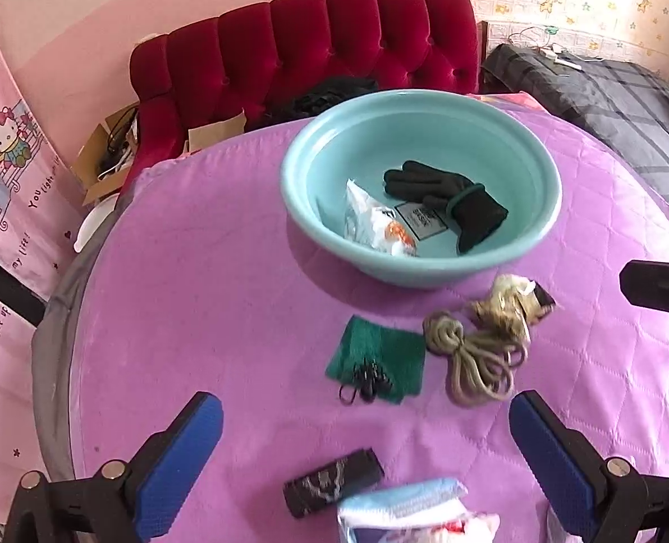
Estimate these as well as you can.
Question: What's the z-distance of the white snack packet at column 375, row 221 from the camera (inches)?
Answer: 12.6

Question: Give me the range from the camera to the black roll at column 333, row 479. Use inches.
Answer: 8.9

Question: Give the 3D distance separating the spot at column 217, row 532 and the black roll at column 333, row 479. Use inches.
Answer: 4.9

